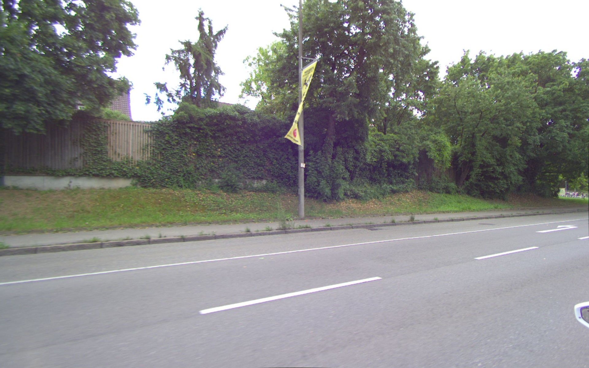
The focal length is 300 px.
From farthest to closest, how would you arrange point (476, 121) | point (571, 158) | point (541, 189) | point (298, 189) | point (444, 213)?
point (541, 189) → point (571, 158) → point (476, 121) → point (444, 213) → point (298, 189)

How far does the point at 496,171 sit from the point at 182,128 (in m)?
24.7

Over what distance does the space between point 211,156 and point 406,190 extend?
47.1 feet

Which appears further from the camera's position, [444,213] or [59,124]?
[444,213]

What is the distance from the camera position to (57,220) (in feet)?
32.2

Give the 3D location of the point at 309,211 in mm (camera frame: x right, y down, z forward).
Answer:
(628, 1179, 14907)

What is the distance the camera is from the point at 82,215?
1068 centimetres

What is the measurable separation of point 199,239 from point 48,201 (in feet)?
21.3

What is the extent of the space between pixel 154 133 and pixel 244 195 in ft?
16.6

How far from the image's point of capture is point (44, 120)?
1218 centimetres

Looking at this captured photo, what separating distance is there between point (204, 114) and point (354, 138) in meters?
9.04

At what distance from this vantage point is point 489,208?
21909mm

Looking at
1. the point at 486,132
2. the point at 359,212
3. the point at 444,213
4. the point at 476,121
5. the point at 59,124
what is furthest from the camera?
the point at 486,132

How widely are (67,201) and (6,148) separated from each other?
3.22 meters

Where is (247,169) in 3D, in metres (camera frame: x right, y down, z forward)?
(-2.70, -0.87, 16.64)

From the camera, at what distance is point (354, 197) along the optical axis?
1864 cm

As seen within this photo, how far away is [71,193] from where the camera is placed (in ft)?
38.9

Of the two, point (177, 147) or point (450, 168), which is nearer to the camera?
point (177, 147)

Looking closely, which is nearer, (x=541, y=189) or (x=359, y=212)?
(x=359, y=212)

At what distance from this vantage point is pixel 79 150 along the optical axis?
12.8m

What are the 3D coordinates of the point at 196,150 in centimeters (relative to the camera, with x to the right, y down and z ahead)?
(-497, -169, 1503)

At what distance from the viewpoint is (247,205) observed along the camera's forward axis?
47.4 ft

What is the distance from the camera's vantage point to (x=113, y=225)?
10.2 m
